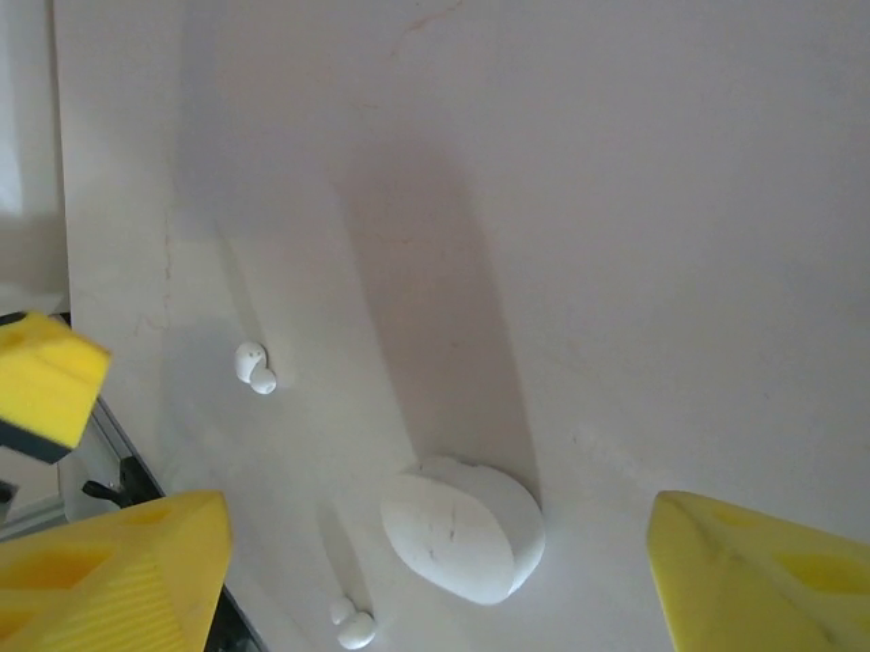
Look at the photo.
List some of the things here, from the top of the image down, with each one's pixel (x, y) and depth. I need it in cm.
1. white oval object: [249, 356], 26.9 cm
2. small white earbud: [250, 359], 26.9 cm
3. white oval object: [263, 381], 27.2 cm
4. white oval object: [475, 533], 16.6 cm
5. white oval object: [343, 609], 26.5 cm
6. small white earbud: [356, 630], 25.3 cm

